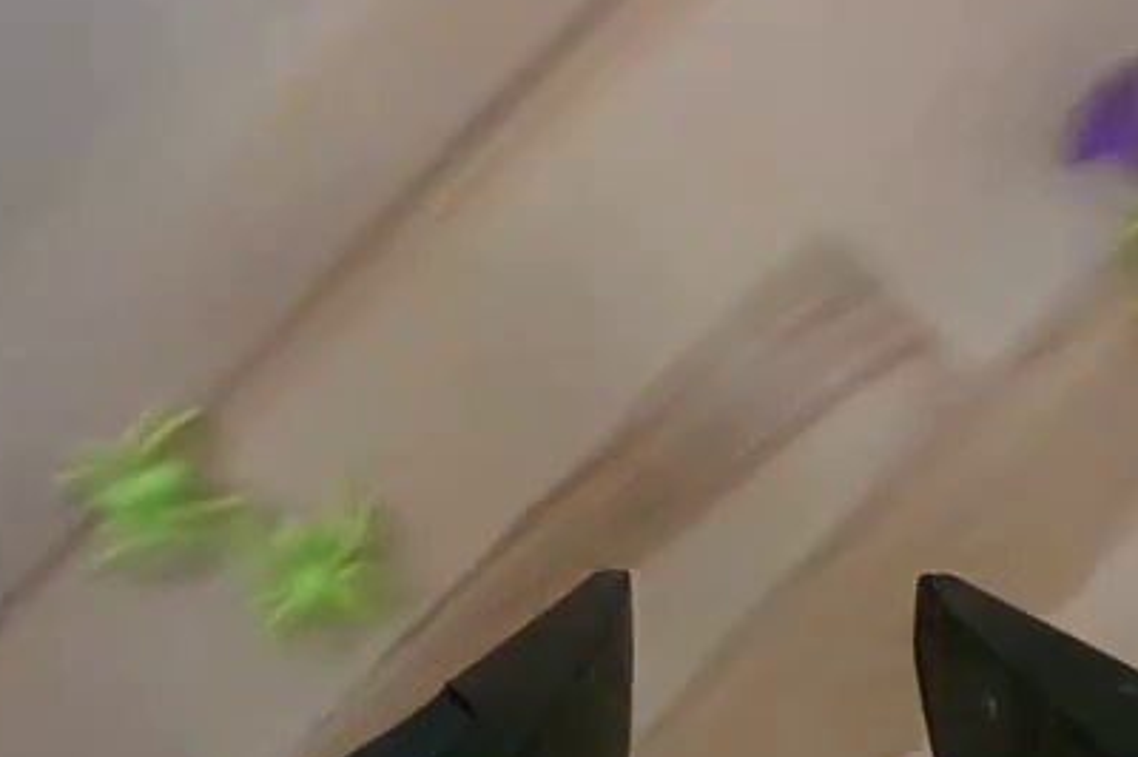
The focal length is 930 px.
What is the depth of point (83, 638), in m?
0.17
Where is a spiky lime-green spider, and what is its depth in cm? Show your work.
Location: (322, 581)
Edges: (264, 580), (376, 561)
Size in the image = sqrt((376 - 264)**2 + (580 - 561)**2) = 114 px
Actual size ~ 2.1 cm
Distance from the camera = focal length * actual size / size in the image = 930 * 2.1 / 114 = 17.1 cm
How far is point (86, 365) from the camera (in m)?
0.16
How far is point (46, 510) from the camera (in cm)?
16.5
